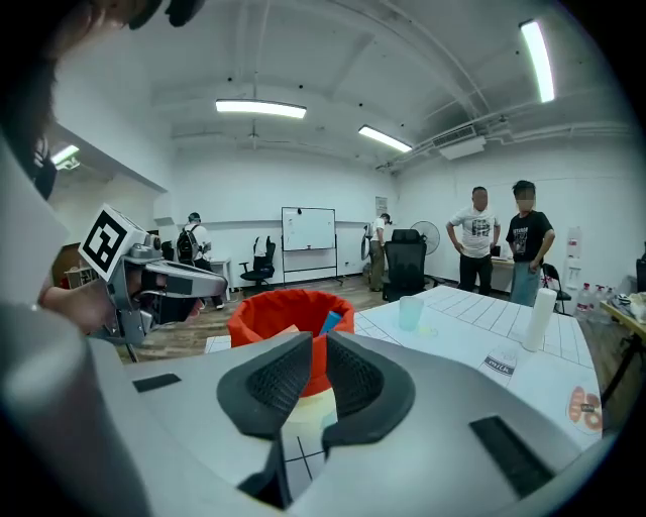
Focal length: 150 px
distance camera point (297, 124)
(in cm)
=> ~242.6 cm
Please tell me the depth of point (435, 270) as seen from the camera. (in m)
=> ~3.259 m
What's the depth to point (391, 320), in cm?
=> ~50.7 cm
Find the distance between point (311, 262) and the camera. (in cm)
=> ~346.3 cm
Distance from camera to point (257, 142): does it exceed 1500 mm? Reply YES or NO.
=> YES
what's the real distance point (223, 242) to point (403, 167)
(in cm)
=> ~513.5 cm
